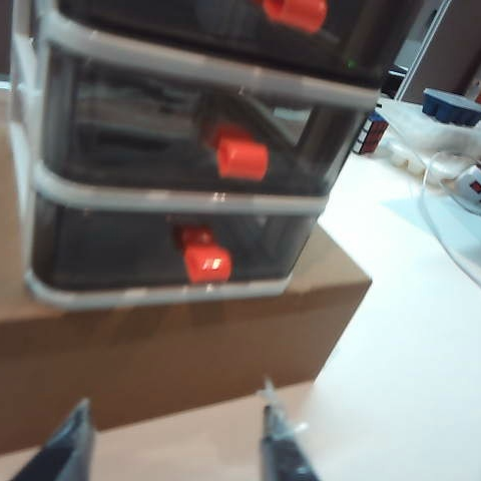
**Are the gripper and the red-orange handle seen at (x=205, y=264) aligned to within 1.3 inches?
1) Yes
2) No**
1

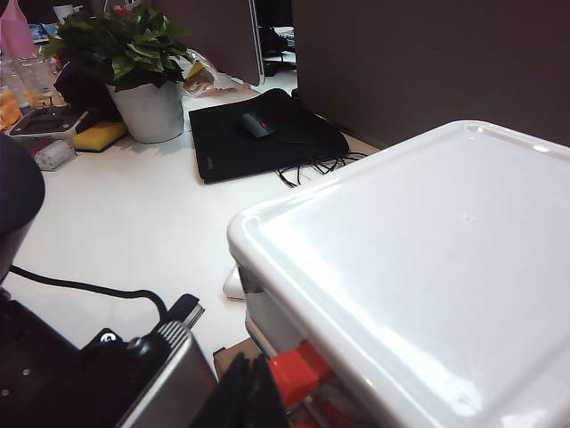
**Are the gripper and the red-orange handle seen at (x=298, y=374) aligned to within 0.95 inches?
1) No
2) Yes**
1

